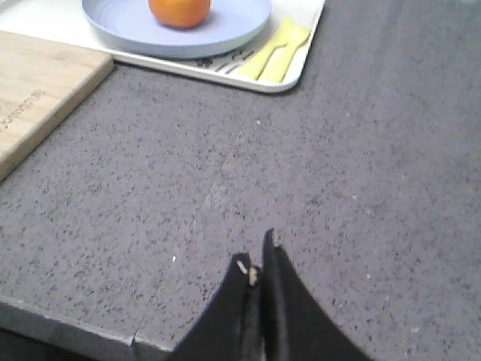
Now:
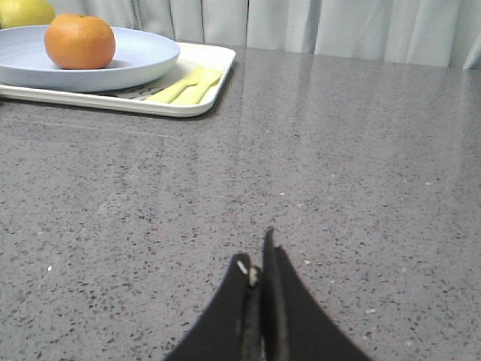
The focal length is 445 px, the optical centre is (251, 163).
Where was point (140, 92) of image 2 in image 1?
[233, 57]
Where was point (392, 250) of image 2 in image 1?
[443, 270]
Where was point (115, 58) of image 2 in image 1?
[211, 10]
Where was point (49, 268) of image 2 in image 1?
[173, 259]
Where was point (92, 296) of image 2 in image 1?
[205, 289]
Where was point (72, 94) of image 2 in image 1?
[174, 65]
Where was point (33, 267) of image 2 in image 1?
[161, 257]
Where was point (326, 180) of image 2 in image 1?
[396, 182]
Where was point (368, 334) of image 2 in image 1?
[409, 351]
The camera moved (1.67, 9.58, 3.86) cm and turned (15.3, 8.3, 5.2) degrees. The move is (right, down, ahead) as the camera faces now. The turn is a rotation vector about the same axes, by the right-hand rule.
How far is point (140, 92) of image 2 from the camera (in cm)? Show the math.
Match in image 1: (233, 57)
Lens distortion: small
Without the rotation = (233, 57) rotated by (-15.3, -8.3, -5.2) degrees = (165, 182)
Shift in y = 182 − 92 = 90 px
Pixels from centre = 182 − 163 = 19 px
Depth = (focal length × move down − pixels from centre × move ahead) / shift = (445 × 9.58 − 19 × 3.86) / 90 = (4263.1 − 73.34) / 90 = 4189.76 / 90 = 46.6 cm
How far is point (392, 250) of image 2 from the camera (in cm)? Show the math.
Match in image 1: (443, 270)
Lens distortion: small
Without the rotation = (443, 270) rotated by (-15.3, -8.3, -5.2) degrees = (400, 381)
Shift in y = 381 − 250 = 131 px
Pixels from centre = 381 − 163 = 218 px
Depth = (focal length × move down − pixels from centre × move ahead) / shift = (445 × 9.58 − 218 × 3.86) / 131 = (4263.1 − 841.48) / 131 = 3421.62 / 131 = 26.1 cm
